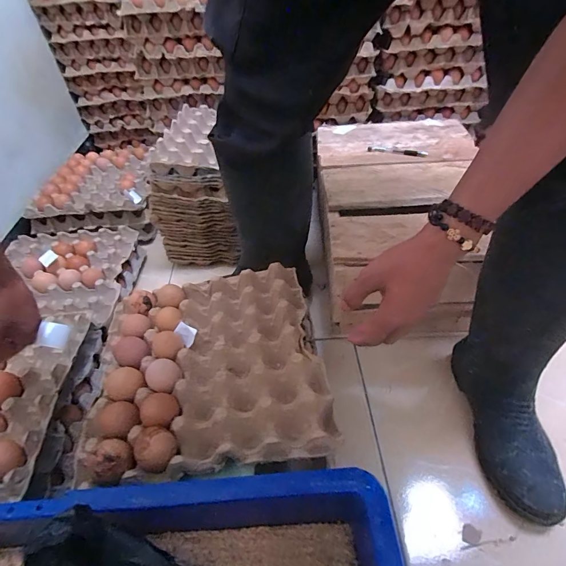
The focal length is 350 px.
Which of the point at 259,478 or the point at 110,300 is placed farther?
the point at 110,300

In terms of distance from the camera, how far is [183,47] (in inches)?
33.36

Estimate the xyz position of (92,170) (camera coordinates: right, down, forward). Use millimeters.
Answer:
(-545, -323, 1000)

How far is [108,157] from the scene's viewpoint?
103.7cm

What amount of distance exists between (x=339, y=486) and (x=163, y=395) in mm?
222

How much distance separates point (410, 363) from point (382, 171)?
406mm

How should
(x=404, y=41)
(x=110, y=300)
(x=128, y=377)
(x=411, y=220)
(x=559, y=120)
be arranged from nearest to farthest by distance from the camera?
(x=559, y=120) → (x=128, y=377) → (x=411, y=220) → (x=110, y=300) → (x=404, y=41)

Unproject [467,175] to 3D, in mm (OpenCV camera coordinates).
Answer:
(170, -99, 321)

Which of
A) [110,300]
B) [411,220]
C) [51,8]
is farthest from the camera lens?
[51,8]

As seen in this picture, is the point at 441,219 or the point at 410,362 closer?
the point at 441,219

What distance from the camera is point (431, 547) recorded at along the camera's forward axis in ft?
1.520

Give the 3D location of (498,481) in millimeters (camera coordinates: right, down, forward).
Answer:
(297, 274, 481)

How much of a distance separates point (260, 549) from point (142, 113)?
131.4 cm

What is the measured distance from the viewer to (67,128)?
45.65 inches

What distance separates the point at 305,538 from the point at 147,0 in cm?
104.3

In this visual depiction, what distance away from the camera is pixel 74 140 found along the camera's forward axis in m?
1.193

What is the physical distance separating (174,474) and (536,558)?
0.463 meters

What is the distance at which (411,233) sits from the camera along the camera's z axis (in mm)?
594

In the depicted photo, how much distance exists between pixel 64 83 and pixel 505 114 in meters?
1.344

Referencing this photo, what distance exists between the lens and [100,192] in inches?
36.27

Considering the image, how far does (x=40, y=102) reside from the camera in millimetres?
1048

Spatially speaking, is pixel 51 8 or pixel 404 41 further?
pixel 51 8

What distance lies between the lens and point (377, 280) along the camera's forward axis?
14.40 inches
